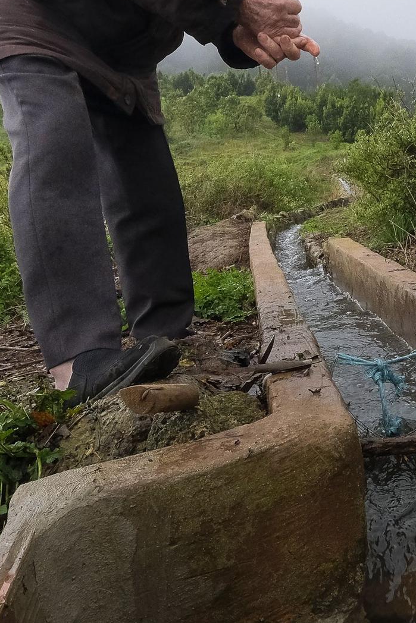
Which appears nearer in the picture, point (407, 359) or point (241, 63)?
point (241, 63)

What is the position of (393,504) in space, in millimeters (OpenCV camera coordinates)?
(539, 559, 1760)

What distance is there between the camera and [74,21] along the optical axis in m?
1.90

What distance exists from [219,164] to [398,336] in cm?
1081

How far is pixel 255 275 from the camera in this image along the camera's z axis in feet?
12.4

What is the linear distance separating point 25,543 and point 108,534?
15 cm

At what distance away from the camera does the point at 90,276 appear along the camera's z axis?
5.58 ft

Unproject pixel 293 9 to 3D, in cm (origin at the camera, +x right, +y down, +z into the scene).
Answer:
(28, -99, 190)

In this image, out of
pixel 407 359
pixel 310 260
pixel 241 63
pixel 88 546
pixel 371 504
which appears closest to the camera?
pixel 88 546

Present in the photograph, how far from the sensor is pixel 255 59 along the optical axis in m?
2.03

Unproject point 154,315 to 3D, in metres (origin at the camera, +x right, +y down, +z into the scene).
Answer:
(-0.22, 0.01, 2.47)

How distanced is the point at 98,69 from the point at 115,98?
0.12 metres

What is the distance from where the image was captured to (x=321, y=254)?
6.30 meters

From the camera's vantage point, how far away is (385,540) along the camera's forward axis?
162 centimetres

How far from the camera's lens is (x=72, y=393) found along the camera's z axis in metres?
1.70

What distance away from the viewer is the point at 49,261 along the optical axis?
65.9 inches

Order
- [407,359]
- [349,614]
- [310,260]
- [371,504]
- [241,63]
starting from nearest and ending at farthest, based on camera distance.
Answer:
[349,614]
[371,504]
[241,63]
[407,359]
[310,260]

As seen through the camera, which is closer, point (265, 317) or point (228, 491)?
point (228, 491)

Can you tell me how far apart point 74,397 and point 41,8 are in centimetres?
121

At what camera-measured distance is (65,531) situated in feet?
3.62

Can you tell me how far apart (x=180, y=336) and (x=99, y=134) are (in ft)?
2.89

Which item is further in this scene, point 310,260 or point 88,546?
point 310,260

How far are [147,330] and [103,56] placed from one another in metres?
1.06
